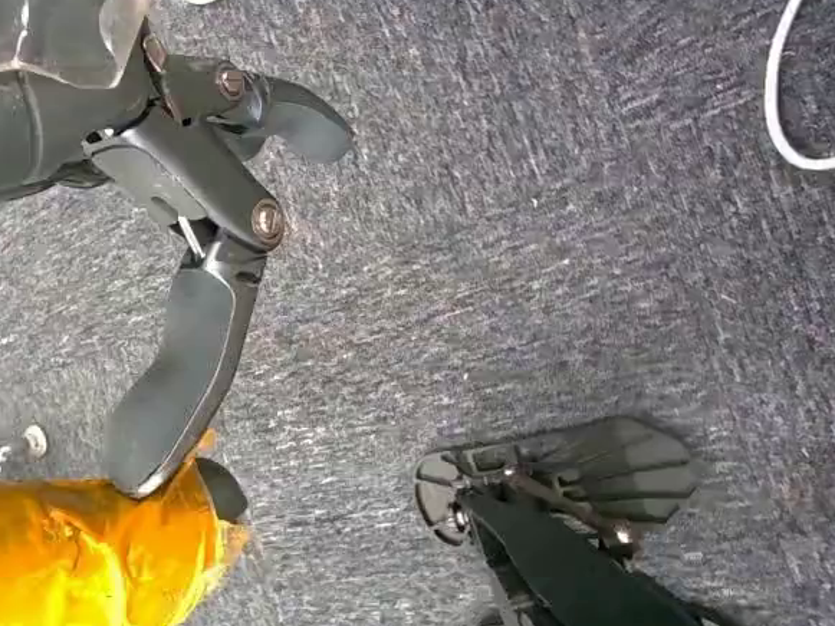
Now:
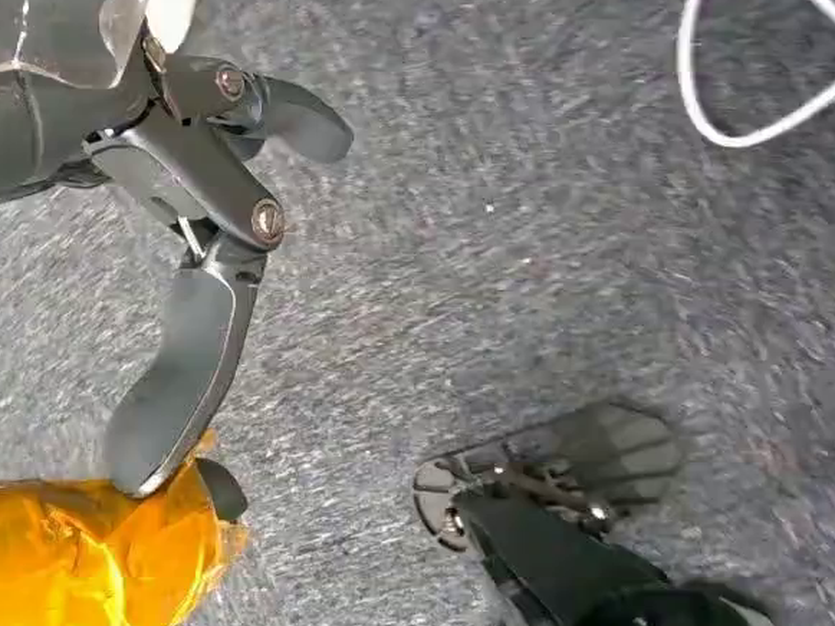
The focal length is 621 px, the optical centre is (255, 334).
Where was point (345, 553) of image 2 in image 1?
[337, 531]
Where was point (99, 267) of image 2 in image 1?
[117, 215]
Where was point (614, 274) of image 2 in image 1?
[656, 287]
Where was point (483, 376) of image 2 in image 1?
[503, 375]
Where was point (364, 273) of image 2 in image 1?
[393, 254]
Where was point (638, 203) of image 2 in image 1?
[694, 215]
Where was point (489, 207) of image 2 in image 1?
[534, 201]
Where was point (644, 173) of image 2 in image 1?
[706, 185]
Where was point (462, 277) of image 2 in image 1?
[495, 271]
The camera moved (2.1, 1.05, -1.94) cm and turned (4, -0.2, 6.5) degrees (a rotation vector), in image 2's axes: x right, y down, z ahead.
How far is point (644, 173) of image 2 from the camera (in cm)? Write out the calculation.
Match in image 1: (706, 185)
Lens distortion: small
With the camera's turn undone = (706, 185) rotated by (-4, 0.2, -6.5) degrees = (685, 181)
Disparity in x = 685 − 644 = 41 px
Pixels from centre = 685 − 255 = 430 px
Depth = (focal length × move right − pixels from centre × move ahead) / disparity = (621 × 2.1 − 430 × (-1.94)) / 41 = (1304.1 − (-834.2)) / 41 = 2138.3 / 41 = 52.2 cm
